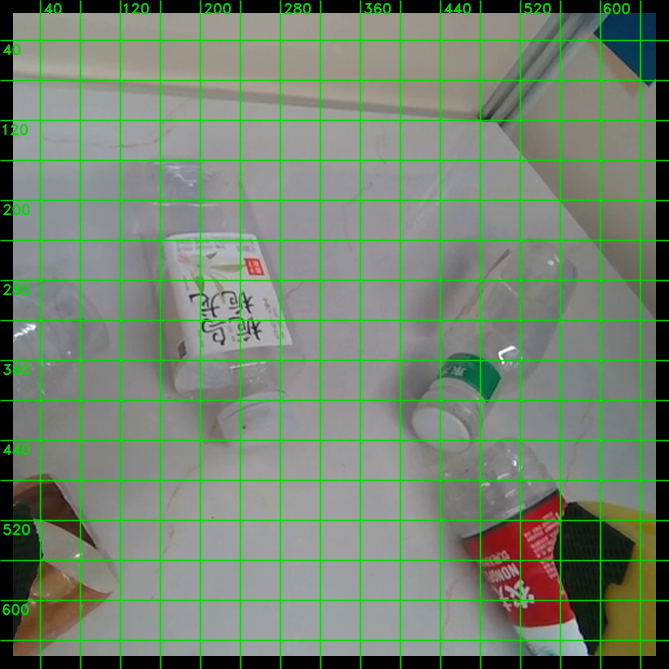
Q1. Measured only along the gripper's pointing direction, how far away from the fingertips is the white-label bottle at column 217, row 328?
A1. Looks like 0.187 m.

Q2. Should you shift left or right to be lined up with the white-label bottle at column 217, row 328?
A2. Going by the photo, left.

